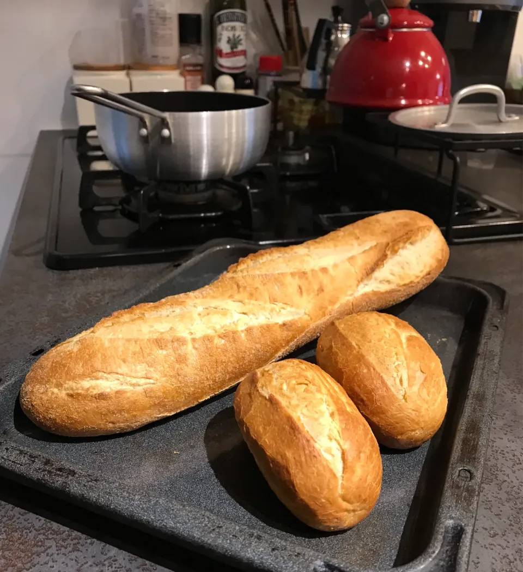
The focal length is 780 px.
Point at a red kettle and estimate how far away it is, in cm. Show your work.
Pixel: (391, 65)
Edge pixels: (329, 81), (444, 51)
Size in pixels = √((444 − 329)² + (81 − 51)²) = 119 px
Actual size ≈ 14.8 cm
Distance = focal length × actual size ÷ size in pixels = 780 × 14.8 ÷ 119 = 97.0 cm
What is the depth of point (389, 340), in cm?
65.6
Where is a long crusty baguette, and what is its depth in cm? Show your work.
Pixel: (225, 327)
Edge pixels: (26, 413), (438, 234)
Size in pixels = √((438 − 26)² + (413 − 234)²) = 449 px
Actual size ≈ 38.8 cm
Distance = focal length × actual size ÷ size in pixels = 780 × 38.8 ÷ 449 = 67.4 cm
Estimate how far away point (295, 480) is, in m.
0.580
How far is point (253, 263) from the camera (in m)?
0.740
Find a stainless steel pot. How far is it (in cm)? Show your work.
Pixel: (181, 131)
Edge pixels: (96, 126), (268, 138)
Size in pixels = √((268 − 96)² + (138 − 126)²) = 172 px
Actual size ≈ 19.1 cm
Distance = focal length × actual size ÷ size in pixels = 780 × 19.1 ÷ 172 = 86.6 cm
